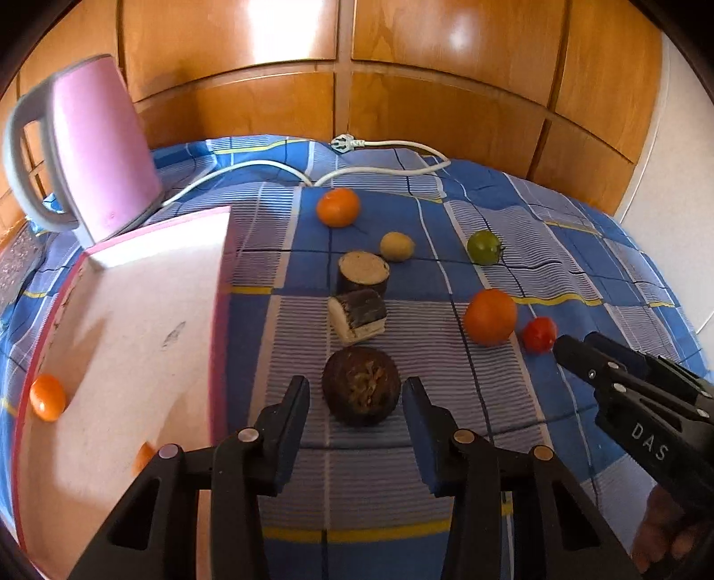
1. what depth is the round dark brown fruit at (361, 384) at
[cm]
Close to 12.9cm.
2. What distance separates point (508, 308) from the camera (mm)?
160mm from the camera.
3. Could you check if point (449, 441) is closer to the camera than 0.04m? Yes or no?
no
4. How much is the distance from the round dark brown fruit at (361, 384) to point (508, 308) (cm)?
~10.9cm
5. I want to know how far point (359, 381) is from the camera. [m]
Estimated at 0.130m.
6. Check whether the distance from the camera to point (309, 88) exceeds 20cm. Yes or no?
yes
